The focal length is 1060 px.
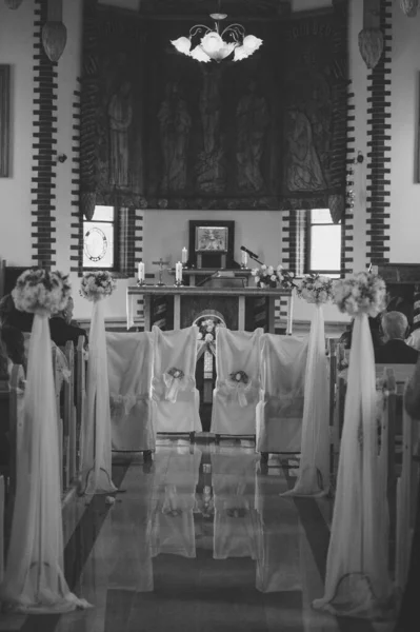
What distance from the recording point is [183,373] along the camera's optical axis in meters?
10.0

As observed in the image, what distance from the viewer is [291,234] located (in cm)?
1655

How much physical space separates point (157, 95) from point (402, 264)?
4815 millimetres

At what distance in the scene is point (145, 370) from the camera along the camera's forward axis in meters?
9.35

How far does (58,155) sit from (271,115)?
343 centimetres

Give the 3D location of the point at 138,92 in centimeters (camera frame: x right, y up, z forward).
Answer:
(-110, 345, 1631)

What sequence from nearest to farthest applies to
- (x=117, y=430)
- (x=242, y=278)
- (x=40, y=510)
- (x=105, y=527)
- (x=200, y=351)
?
(x=40, y=510) → (x=105, y=527) → (x=117, y=430) → (x=200, y=351) → (x=242, y=278)

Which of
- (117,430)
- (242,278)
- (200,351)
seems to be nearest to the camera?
(117,430)

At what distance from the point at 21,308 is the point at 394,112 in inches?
419

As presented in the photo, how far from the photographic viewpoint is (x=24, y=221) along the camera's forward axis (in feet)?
49.5

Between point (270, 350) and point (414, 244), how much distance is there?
6.51 m

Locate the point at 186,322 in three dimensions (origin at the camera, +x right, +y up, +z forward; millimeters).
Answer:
(-312, -92, 14258)

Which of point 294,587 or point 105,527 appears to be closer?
point 294,587

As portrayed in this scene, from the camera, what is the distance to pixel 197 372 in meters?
12.8

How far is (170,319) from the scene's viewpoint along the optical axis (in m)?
14.4

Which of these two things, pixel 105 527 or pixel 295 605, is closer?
pixel 295 605

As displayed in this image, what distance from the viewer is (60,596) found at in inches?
211

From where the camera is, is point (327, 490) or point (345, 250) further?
point (345, 250)

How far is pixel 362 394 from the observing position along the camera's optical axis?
562 centimetres

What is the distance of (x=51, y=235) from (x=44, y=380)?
9889mm

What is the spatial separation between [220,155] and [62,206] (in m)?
2.72

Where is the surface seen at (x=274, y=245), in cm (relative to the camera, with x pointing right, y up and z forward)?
(100, 109, 1655)

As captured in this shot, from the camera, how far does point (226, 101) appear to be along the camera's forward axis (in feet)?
53.9
